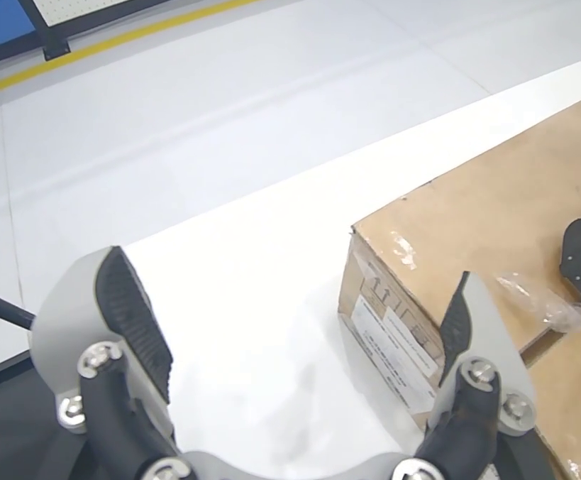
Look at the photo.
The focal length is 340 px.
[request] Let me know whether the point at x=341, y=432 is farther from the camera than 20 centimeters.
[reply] Yes.
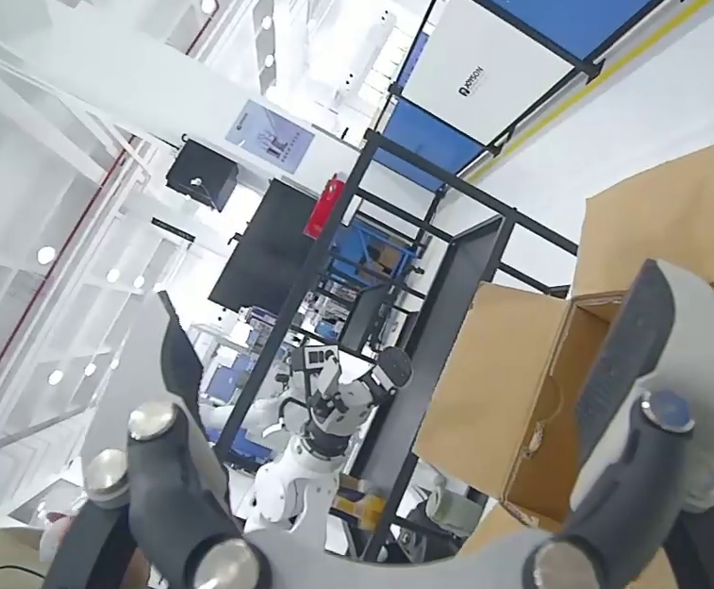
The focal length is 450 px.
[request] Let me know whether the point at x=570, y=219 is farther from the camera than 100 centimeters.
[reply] Yes.
